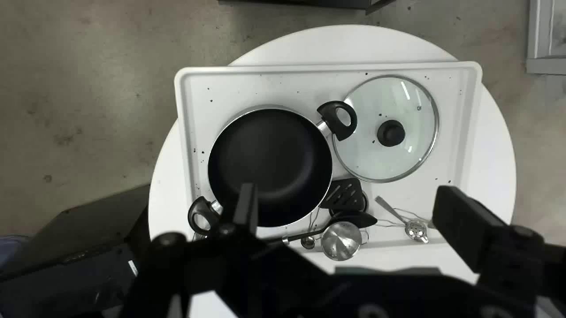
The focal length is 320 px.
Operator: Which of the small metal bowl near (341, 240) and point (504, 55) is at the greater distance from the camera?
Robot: point (504, 55)
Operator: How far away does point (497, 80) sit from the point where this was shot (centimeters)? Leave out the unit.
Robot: 157.9
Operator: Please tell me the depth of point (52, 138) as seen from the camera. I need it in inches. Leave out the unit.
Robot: 56.8
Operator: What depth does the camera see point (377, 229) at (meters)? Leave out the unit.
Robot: 0.817
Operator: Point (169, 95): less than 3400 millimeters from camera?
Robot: Yes.
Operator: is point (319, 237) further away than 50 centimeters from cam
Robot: Yes.
